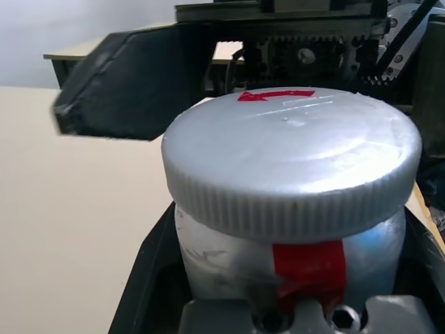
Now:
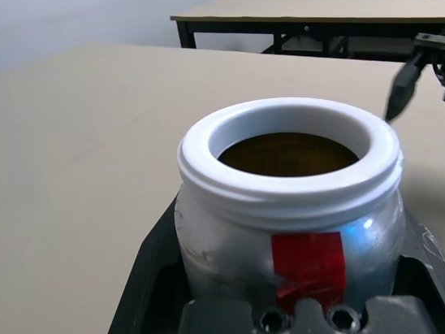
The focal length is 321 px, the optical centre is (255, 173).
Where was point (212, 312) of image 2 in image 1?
on the gripper
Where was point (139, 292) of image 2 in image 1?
on the gripper
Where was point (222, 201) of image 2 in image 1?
moved
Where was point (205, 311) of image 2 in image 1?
on the gripper
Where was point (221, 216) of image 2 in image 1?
moved
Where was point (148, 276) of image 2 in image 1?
on the gripper
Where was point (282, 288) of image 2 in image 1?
on the gripper
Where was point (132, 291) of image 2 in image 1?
on the gripper
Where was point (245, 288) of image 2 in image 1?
on the gripper
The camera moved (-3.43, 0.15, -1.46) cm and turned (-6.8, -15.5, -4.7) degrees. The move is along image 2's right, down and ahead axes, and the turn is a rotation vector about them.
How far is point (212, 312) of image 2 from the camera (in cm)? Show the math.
In image 1: it moves with the camera, so can't triangulate
Depth: about 6.1 cm
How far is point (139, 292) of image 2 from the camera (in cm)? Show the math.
In image 1: it moves with the camera, so can't triangulate
Depth: about 7.3 cm
